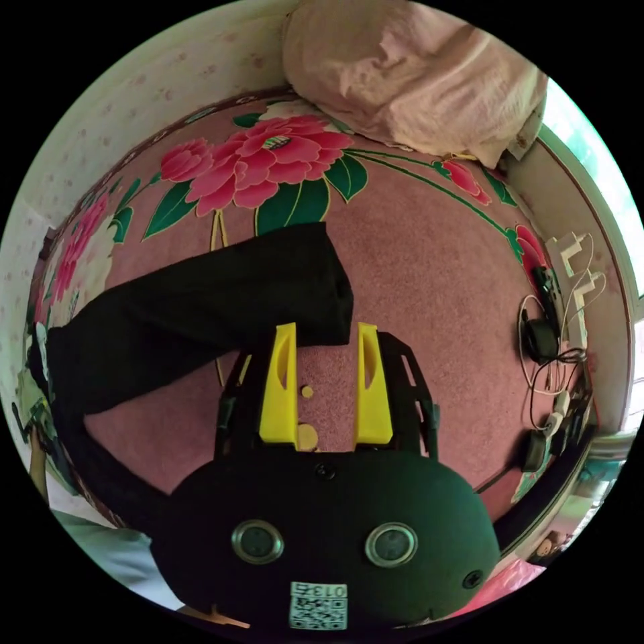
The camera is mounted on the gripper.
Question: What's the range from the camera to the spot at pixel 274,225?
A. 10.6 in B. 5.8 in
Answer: A.

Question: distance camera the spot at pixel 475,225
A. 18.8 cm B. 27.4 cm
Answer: B.

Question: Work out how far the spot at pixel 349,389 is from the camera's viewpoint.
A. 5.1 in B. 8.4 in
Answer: B.

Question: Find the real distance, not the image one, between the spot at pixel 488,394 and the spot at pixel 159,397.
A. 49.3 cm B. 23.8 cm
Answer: A.

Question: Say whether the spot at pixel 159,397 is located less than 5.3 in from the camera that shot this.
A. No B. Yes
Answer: A.

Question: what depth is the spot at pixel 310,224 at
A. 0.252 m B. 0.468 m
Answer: A.

